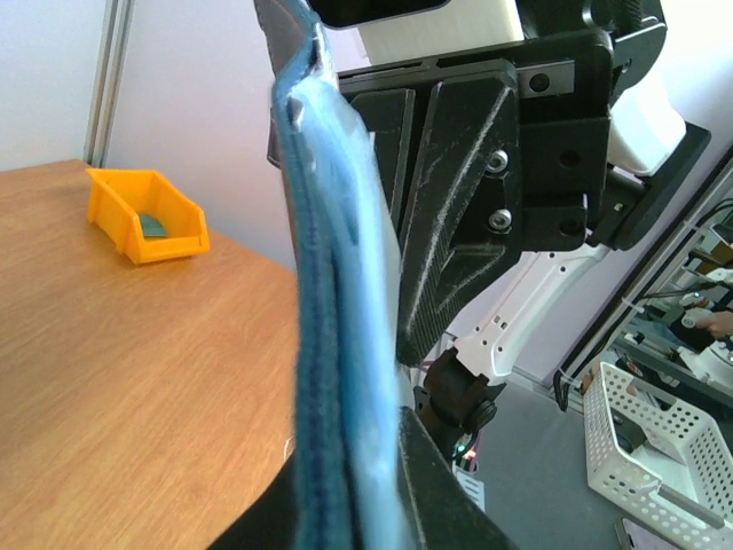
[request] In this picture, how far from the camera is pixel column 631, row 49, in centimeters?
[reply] 22.0
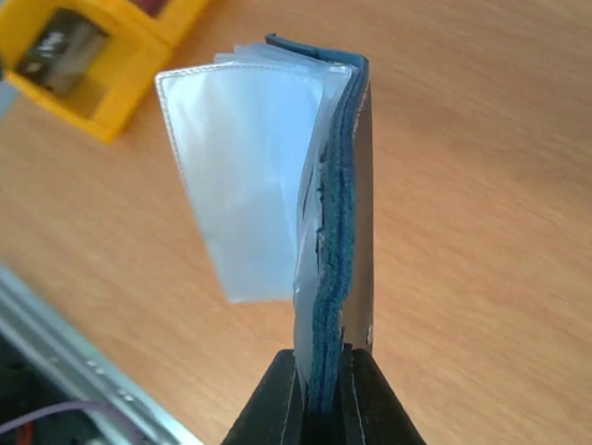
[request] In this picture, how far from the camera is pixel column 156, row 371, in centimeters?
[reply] 45.7
